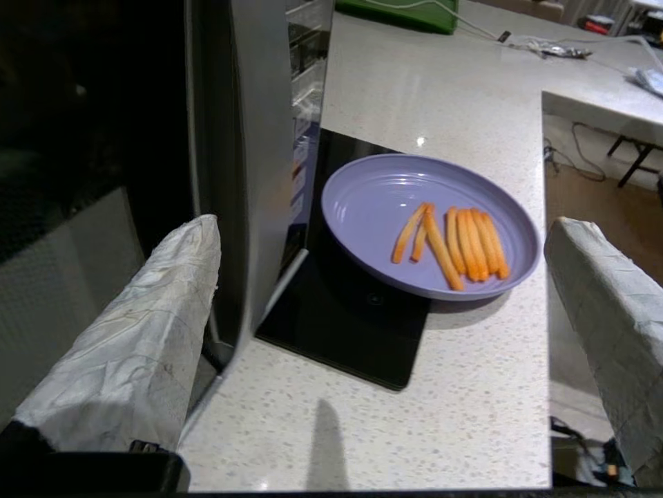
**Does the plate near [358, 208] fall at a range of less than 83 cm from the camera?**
Yes.

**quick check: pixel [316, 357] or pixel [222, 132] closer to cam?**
pixel [222, 132]

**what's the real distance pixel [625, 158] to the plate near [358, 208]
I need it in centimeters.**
234

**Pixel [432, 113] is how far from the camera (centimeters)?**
63

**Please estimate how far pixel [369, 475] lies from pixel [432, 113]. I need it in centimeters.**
50

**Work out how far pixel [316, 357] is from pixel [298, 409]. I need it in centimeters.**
4

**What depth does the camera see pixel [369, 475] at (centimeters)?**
26

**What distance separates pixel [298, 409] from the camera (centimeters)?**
28

